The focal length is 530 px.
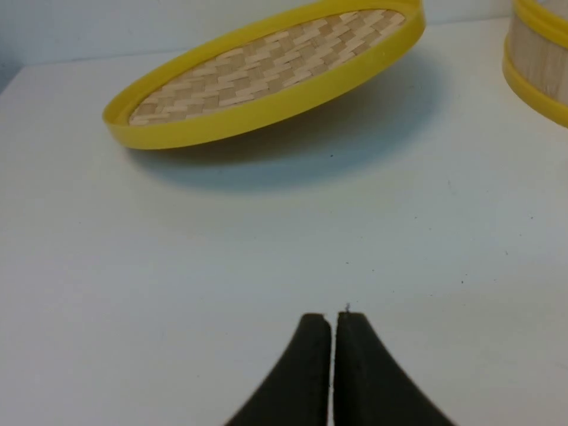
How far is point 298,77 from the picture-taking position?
1.451 ft

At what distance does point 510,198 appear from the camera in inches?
13.27

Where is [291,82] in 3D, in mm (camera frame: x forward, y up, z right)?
(441, 107, 6)

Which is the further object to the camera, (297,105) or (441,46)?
(441,46)

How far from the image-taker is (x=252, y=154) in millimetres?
415

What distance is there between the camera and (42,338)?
1.002 feet

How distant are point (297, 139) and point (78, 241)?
0.174 m

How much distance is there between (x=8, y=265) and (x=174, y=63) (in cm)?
24.9

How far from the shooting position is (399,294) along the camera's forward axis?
0.955ft

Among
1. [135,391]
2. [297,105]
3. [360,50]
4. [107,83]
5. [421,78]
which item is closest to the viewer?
[135,391]

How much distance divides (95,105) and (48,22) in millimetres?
120

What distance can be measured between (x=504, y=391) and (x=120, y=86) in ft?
1.446

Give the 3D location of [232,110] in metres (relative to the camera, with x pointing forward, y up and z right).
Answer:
(0.317, 0.060, -0.030)

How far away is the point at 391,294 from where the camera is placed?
0.292 metres

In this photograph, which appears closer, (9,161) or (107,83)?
(9,161)

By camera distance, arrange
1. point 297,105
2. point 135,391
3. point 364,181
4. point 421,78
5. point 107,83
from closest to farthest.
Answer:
point 135,391 < point 297,105 < point 364,181 < point 421,78 < point 107,83

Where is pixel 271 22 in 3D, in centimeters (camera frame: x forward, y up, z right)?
(52.8, 18.6, -1.2)

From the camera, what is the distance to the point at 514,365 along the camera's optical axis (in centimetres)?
24.9

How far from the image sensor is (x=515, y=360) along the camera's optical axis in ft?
0.824

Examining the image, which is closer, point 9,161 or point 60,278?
point 60,278

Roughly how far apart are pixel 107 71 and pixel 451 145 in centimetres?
35.9

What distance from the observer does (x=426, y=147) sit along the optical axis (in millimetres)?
392
